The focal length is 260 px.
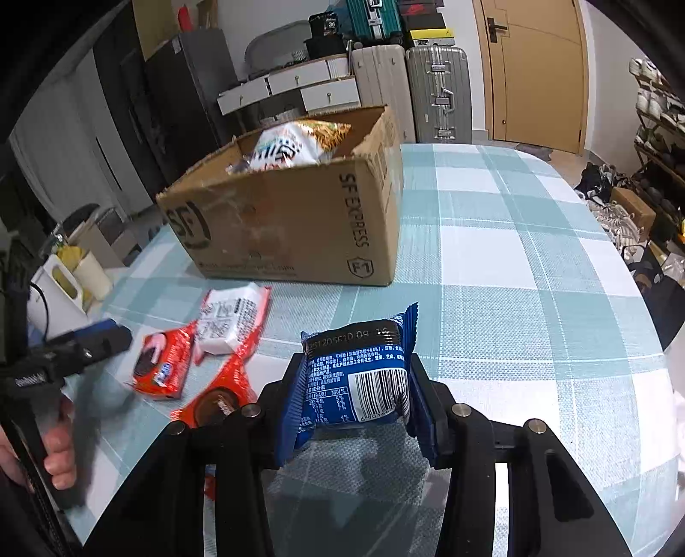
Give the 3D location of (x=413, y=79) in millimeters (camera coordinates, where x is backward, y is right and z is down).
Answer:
(-1126, 342, -1267)

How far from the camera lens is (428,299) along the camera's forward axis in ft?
0.592

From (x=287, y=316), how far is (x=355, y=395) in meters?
0.112

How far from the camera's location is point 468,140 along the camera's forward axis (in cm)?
133.3

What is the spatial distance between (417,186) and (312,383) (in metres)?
0.270

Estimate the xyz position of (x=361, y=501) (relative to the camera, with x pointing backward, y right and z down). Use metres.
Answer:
(-0.103, 0.003, 0.104)

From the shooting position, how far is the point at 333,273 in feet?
0.645

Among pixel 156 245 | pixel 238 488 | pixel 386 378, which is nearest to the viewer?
pixel 238 488

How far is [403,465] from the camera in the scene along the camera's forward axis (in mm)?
113

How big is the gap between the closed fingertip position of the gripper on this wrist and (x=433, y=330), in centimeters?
6.2

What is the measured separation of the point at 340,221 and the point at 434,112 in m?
1.588

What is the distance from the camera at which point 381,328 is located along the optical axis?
0.115 m

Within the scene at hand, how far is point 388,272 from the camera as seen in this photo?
18.6 centimetres

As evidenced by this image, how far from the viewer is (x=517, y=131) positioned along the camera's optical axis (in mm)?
1486

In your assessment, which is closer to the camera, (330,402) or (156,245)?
(330,402)

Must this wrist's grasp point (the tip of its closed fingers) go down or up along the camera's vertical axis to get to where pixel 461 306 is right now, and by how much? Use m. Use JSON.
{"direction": "up", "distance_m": 0.029}

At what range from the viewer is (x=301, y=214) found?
0.160m

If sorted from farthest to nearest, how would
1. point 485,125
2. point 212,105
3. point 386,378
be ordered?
point 485,125 → point 212,105 → point 386,378

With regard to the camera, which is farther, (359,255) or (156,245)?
(156,245)

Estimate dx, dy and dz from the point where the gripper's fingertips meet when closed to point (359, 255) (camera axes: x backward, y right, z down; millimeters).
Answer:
(-48, 2, -64)

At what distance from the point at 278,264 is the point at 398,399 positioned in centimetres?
14.9

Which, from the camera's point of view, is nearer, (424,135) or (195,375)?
(195,375)

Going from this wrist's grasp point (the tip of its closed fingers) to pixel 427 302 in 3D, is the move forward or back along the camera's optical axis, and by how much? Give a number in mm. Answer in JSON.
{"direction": "forward", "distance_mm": 50}

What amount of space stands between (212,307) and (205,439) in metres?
0.135

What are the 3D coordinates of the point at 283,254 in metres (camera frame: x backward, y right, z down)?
(-0.194, -0.055, -0.031)

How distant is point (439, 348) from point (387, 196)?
0.103m

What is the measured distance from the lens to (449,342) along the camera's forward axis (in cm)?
15.6
